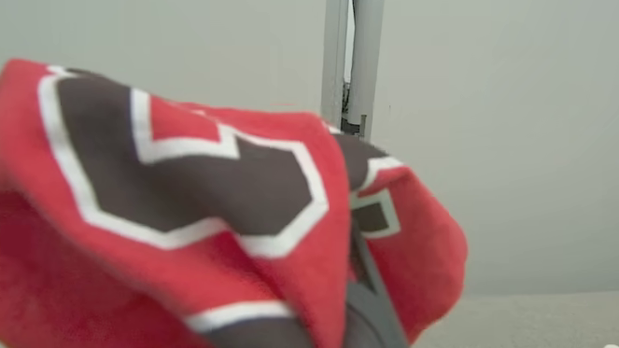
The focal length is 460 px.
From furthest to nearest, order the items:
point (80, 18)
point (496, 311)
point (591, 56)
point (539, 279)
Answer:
1. point (539, 279)
2. point (591, 56)
3. point (80, 18)
4. point (496, 311)

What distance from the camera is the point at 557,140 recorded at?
2.421 ft

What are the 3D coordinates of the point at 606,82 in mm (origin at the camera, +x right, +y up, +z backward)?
(477, 148, -721)

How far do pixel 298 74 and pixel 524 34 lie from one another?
34.1 cm

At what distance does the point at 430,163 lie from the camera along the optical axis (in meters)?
0.710

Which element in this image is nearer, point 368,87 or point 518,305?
point 518,305

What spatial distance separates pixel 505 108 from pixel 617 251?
15.92 inches

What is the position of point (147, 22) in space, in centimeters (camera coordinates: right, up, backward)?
(-20.0, 18.5, -57.6)

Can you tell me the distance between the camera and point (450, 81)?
0.674 meters

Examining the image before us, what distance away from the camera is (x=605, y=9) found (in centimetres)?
68.0

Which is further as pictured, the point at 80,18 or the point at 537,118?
the point at 537,118

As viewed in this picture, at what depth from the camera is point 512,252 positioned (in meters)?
0.795

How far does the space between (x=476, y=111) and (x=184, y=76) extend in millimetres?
428

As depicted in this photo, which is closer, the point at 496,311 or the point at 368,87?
the point at 496,311

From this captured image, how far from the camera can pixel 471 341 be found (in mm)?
399

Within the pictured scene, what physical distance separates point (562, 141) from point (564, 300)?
35.1 centimetres

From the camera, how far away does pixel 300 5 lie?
1.983ft

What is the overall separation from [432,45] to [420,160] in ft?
0.557

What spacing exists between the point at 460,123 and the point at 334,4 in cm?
26.1

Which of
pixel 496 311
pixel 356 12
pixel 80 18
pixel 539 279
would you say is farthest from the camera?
pixel 539 279

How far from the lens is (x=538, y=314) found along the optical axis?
443 millimetres

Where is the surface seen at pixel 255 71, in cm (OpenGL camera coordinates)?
(-7.3, 13.6, -61.9)

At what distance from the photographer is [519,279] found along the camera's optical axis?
818 millimetres
